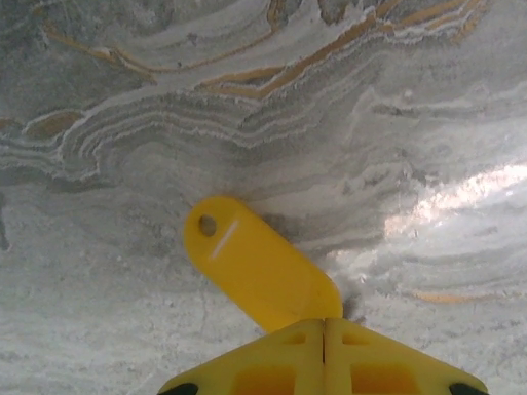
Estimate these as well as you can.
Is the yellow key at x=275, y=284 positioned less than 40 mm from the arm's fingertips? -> Yes.
